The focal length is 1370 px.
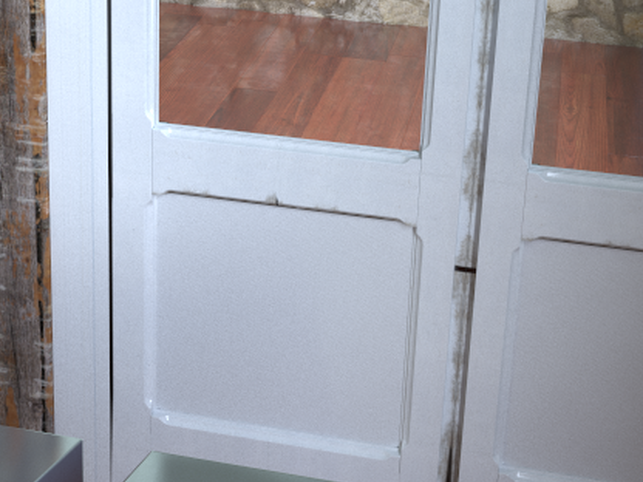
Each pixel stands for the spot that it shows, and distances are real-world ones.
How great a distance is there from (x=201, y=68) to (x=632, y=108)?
0.61m

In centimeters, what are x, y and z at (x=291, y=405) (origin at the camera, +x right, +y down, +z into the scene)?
(-5, 25, 221)

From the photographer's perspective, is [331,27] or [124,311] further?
[124,311]

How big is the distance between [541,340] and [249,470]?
2.55ft

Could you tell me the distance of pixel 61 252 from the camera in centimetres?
215

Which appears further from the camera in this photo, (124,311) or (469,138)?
(124,311)

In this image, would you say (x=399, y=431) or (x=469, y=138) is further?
(x=399, y=431)

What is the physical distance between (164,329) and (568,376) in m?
0.62

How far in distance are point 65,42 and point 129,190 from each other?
247 millimetres

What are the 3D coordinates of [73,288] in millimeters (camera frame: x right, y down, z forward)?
(-391, 74, 2171)

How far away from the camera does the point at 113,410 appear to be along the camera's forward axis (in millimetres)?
2254

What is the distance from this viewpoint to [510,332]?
2.07 meters

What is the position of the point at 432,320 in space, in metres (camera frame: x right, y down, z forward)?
(0.16, 0.11, 2.07)

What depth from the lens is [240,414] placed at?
2.23 metres

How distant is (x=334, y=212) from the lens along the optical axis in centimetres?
204

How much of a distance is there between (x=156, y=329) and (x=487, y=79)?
67cm

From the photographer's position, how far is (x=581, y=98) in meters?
1.90

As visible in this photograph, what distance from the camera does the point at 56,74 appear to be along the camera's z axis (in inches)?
79.3

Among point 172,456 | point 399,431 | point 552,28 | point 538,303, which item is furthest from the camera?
point 399,431

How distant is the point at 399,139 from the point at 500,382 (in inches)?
15.8

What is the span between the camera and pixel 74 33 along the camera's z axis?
1979mm

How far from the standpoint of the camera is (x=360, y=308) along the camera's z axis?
211 centimetres

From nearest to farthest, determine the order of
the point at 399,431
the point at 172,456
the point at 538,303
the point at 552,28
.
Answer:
the point at 172,456 → the point at 552,28 → the point at 538,303 → the point at 399,431
